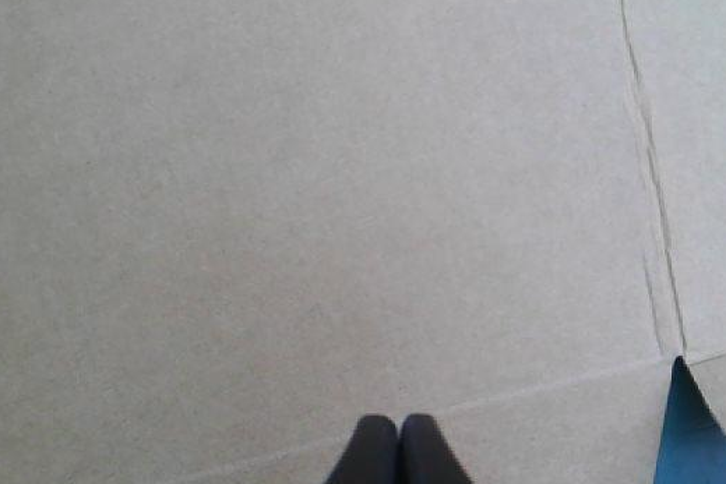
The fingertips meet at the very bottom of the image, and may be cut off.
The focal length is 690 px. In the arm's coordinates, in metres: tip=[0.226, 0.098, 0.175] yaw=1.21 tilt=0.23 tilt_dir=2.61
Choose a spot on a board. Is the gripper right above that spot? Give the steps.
Board: pixel (291, 191)
Spot straight below the gripper: (378, 345)
Gap right in the picture ≈ -0.027 m
Gap up in the picture ≈ 0.047 m
Picture right, in the arm's axes = (cos(yaw), sin(yaw)) = (cos(1.21), sin(1.21)) = (0.353, 0.936)
Picture up, in the arm's axes = (-sin(yaw), cos(yaw)) = (-0.936, 0.353)
Move = gap right * picture right + gap up * picture up = -0.027 * (0.353, 0.936) + 0.047 * (-0.936, 0.353) = (-0.054, -0.009) m
Target = tip + move = (0.226, 0.098) + (-0.054, -0.009) = (0.172, 0.089) m
Distance to move = sqrt((-0.054)^2 + (-0.009)^2) = 0.055 m
Lined up (within 0.02 m)? 0.055 >= 0.02, so no
